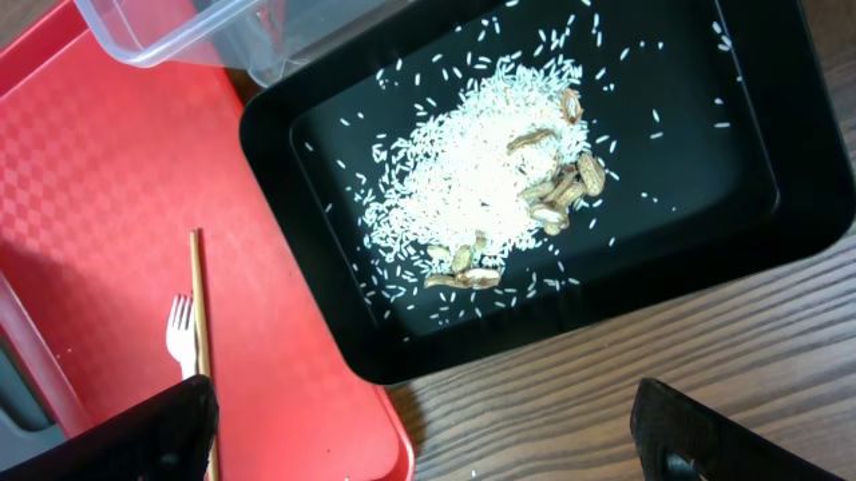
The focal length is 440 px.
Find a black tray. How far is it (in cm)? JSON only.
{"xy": [751, 181], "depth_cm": 23.2}
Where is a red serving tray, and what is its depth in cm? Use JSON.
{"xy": [126, 173], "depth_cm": 31.6}
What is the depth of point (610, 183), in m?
0.246
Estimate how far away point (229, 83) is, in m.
0.276
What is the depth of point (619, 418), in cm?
27.8
